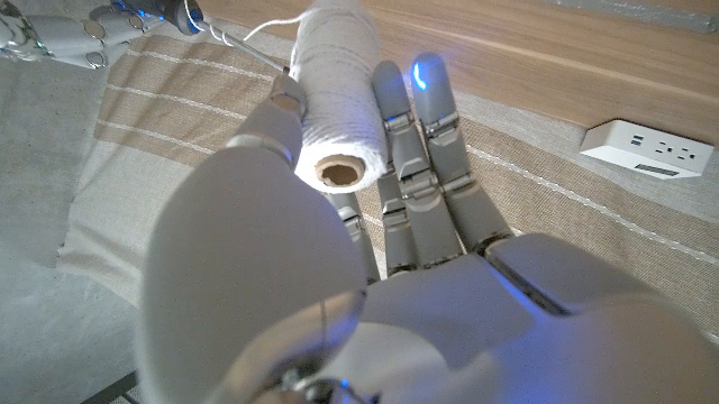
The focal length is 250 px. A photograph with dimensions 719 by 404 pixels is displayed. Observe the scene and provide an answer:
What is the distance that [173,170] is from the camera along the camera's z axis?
0.724m

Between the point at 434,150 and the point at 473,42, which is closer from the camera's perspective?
the point at 434,150

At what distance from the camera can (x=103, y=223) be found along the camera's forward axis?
0.808m

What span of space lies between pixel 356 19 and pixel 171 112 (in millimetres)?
813

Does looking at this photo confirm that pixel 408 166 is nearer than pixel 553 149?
Yes

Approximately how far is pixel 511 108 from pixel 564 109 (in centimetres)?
8.7

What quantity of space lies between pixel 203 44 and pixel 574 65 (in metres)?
0.842

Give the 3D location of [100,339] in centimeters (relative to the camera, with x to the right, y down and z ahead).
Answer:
(-111.8, 52.9, 110.2)

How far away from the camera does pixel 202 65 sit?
0.698 metres

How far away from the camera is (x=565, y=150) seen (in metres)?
0.491

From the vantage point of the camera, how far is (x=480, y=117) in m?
0.528

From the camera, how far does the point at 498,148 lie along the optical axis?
519mm

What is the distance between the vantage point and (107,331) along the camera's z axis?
3.677ft

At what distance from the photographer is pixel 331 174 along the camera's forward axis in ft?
0.390

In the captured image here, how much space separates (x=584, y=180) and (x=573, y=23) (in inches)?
12.10

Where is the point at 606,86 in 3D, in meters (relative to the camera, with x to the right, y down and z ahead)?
(0.366, -0.163, 0.364)

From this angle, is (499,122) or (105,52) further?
(499,122)
